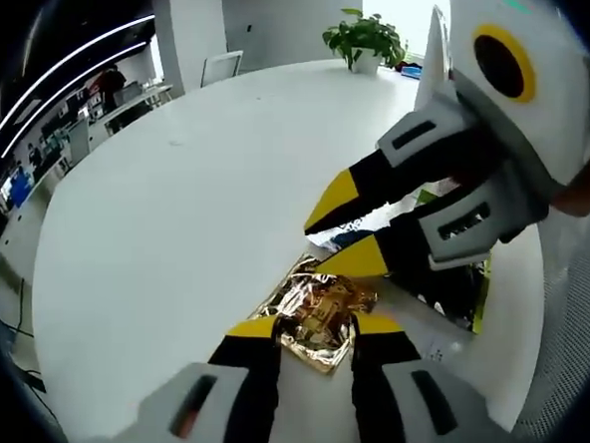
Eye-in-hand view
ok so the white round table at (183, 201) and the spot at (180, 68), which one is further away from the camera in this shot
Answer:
The spot at (180, 68) sits farther back.
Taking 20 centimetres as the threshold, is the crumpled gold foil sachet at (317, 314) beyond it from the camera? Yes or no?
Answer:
no
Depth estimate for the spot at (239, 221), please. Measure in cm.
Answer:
Somewhere near 18.6 centimetres.
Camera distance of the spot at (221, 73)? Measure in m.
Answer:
Approximately 0.946 metres.
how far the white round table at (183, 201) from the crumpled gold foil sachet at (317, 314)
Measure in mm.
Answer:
Roughly 184 millimetres in a straight line.
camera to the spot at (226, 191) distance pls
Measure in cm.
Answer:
21.8 centimetres or so.
